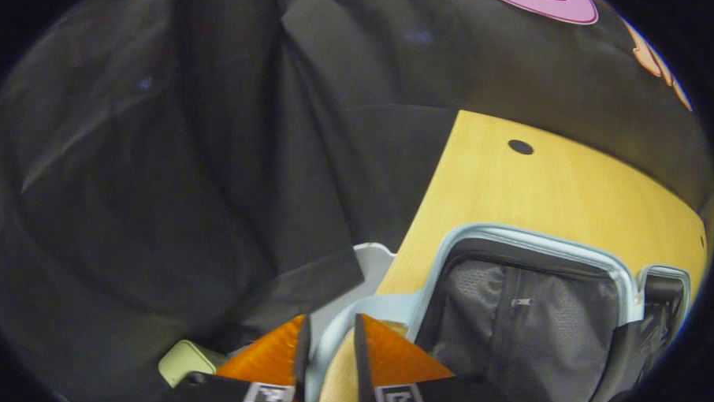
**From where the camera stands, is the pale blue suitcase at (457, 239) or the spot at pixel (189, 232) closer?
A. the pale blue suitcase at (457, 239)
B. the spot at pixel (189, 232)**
A.

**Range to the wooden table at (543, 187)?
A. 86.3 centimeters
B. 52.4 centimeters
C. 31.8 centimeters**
C.

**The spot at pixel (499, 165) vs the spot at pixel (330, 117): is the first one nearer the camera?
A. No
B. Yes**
B.

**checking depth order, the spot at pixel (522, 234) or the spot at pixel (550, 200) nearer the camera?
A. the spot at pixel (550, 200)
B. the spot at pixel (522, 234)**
B.

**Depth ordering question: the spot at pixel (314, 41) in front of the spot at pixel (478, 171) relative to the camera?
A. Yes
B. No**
B.

